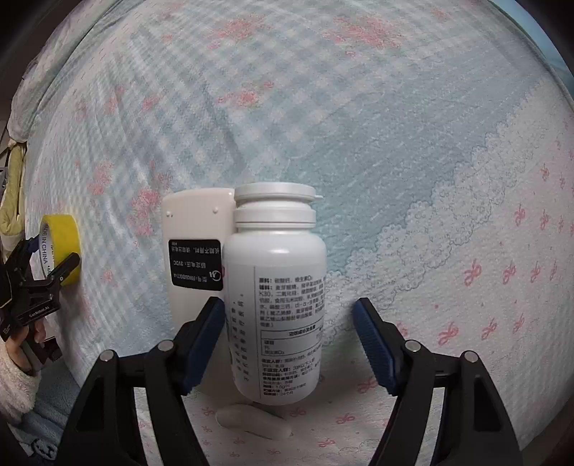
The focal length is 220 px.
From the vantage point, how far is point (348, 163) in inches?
4.86

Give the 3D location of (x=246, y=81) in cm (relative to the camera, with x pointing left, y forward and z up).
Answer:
(3.1, 12.9, 12.2)

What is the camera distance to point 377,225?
124 millimetres

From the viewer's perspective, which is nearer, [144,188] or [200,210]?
[200,210]

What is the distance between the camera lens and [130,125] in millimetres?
154

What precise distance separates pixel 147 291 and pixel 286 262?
14.9 cm

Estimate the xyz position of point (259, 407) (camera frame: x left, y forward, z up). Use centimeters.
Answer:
(2.5, 15.6, -14.5)

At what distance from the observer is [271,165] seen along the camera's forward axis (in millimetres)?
132

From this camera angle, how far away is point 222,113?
0.442 ft

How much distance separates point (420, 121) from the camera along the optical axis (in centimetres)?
11.0

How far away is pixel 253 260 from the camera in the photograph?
9.5 cm

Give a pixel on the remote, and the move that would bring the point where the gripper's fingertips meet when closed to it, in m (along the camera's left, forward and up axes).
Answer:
(196, 247), offset (0.054, -0.010, 0.035)

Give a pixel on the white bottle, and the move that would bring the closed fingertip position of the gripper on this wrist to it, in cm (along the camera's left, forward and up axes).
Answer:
[274,287], offset (0.7, -3.4, 1.8)

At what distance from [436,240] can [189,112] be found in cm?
20.2

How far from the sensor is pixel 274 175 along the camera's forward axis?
0.133 metres

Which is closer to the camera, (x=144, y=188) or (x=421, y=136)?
(x=421, y=136)

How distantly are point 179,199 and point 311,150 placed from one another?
8.5 centimetres

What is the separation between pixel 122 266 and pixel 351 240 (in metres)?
0.205
